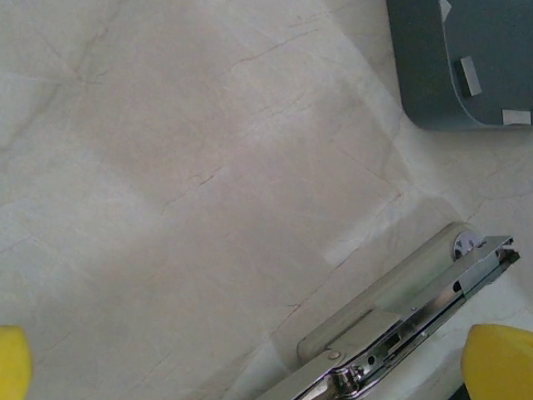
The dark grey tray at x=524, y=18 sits 387 millimeters from the gripper's fingertips.
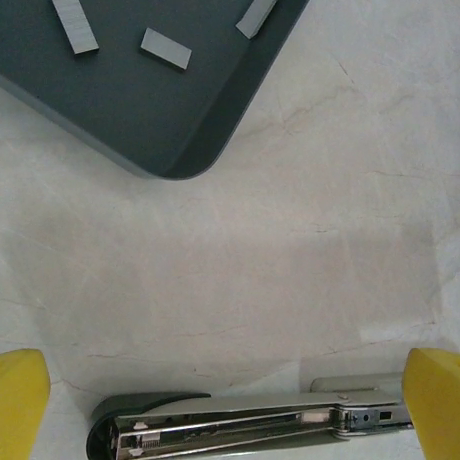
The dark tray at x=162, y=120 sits 154 millimeters from the gripper's fingertips.
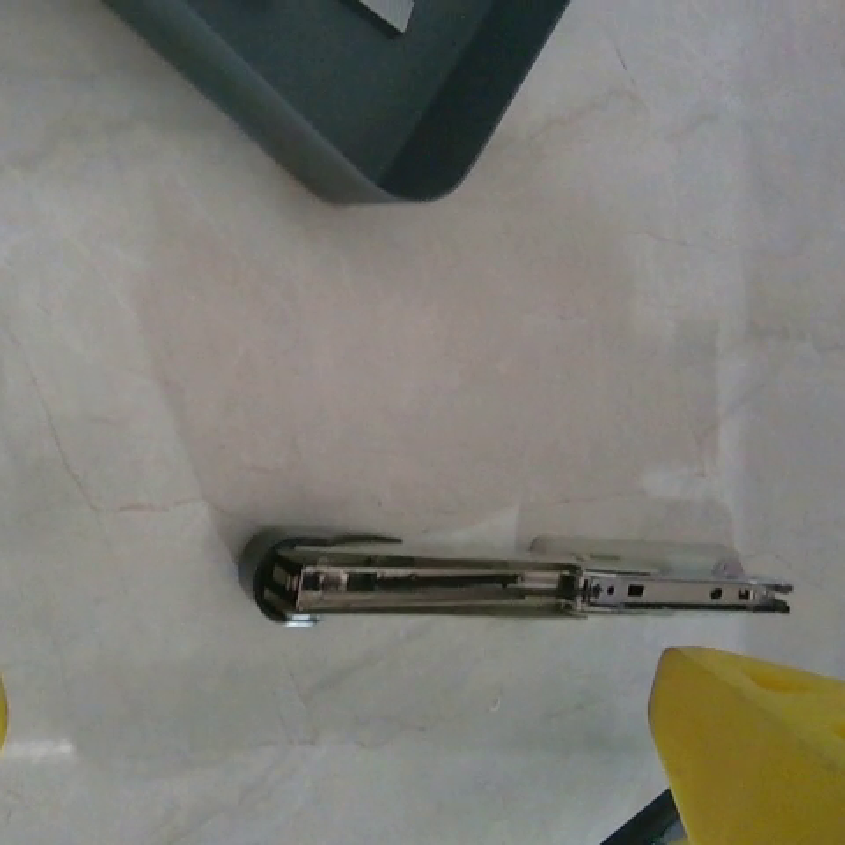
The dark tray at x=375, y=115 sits 205 millimeters from the gripper's fingertips.
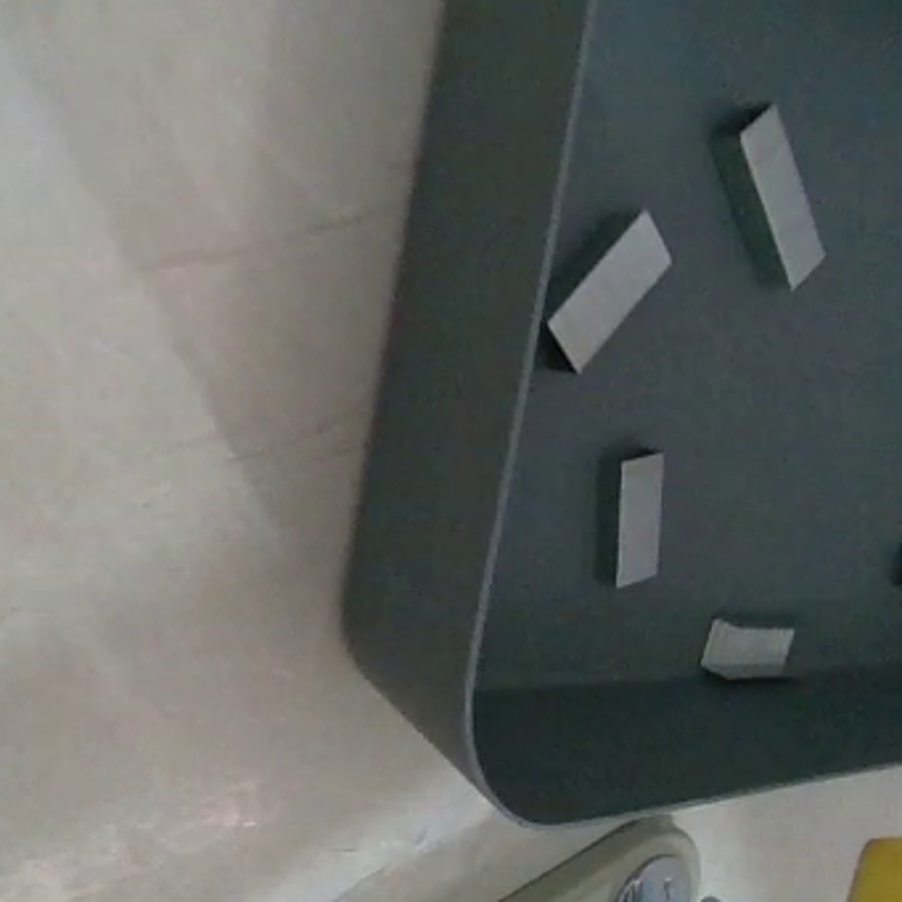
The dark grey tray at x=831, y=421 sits 210 millimeters from the gripper's fingertips.
